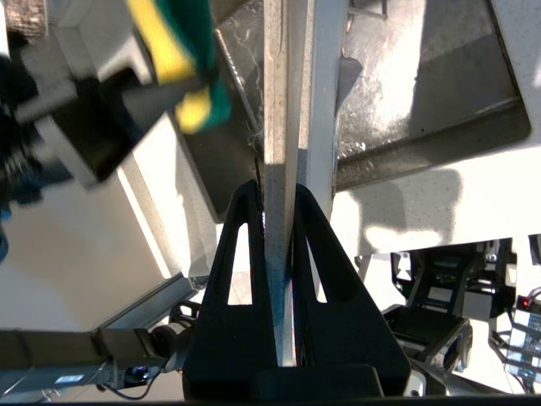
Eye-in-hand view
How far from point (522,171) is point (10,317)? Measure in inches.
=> about 31.6 inches
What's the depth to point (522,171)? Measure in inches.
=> about 16.1 inches
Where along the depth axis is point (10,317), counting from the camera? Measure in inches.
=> about 23.8 inches
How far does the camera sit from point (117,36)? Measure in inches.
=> about 28.9 inches
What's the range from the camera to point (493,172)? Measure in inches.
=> about 16.6 inches
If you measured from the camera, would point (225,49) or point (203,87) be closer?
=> point (203,87)
